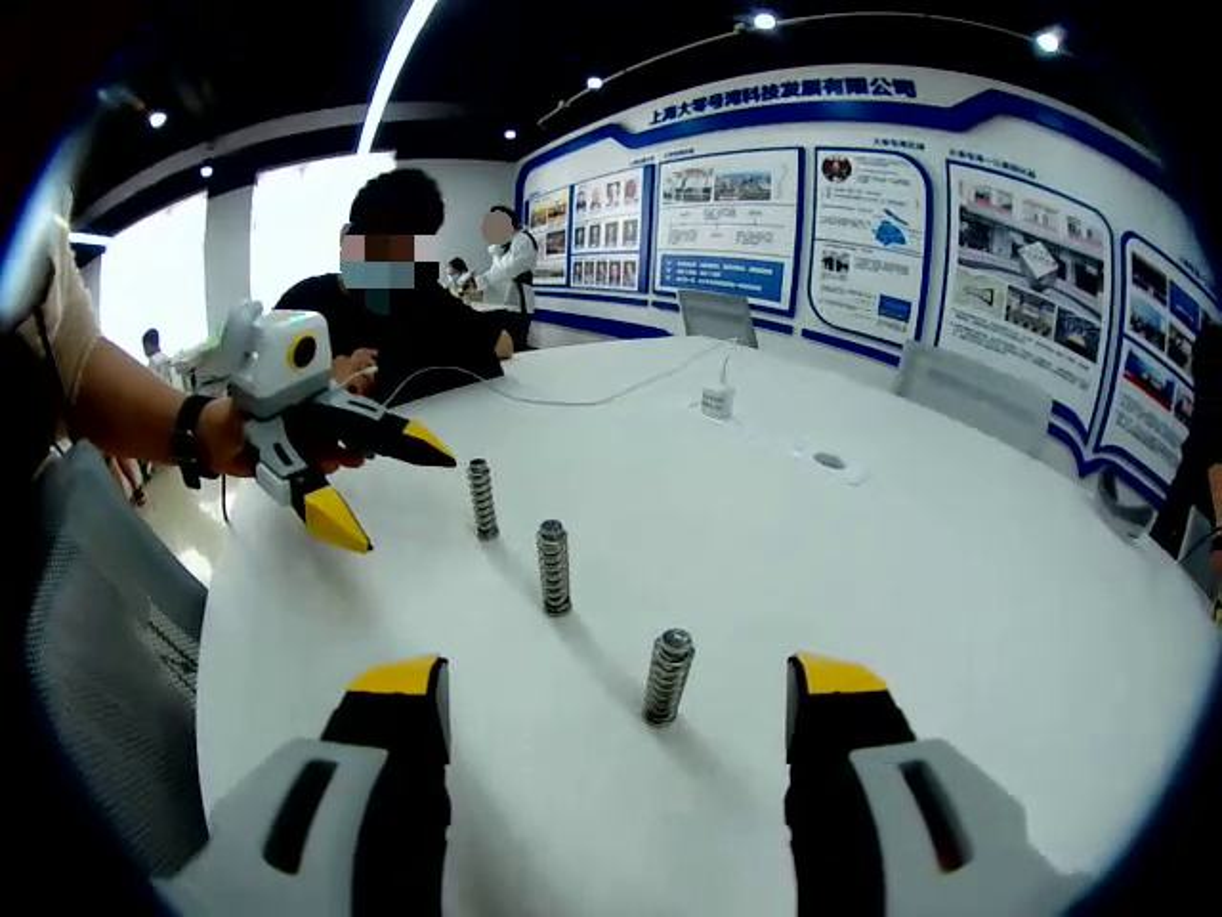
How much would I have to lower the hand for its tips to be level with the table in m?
0.059m

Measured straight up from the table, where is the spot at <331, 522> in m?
0.055m

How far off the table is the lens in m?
0.171m

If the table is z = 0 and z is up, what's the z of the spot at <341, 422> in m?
0.081m

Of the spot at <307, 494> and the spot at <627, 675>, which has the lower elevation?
The spot at <627, 675>

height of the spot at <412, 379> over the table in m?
0.030m

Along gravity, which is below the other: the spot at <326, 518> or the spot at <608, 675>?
The spot at <608, 675>

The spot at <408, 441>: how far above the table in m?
0.061m

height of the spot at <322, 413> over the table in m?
0.091m

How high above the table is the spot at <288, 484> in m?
0.073m

